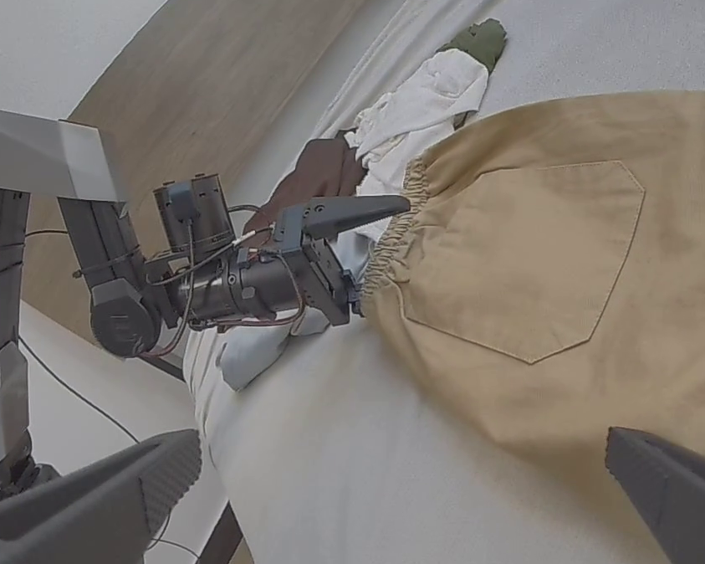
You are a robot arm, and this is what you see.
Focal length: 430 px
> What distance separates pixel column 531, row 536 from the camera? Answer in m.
Maybe 0.185m.
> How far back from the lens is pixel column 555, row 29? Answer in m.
Roughly 0.373m.
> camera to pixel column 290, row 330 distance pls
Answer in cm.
Somewhere near 49.1cm.
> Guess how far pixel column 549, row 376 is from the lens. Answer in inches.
It's 7.1in away.
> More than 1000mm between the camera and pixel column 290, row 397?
No.
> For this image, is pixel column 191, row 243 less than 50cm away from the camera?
Yes.
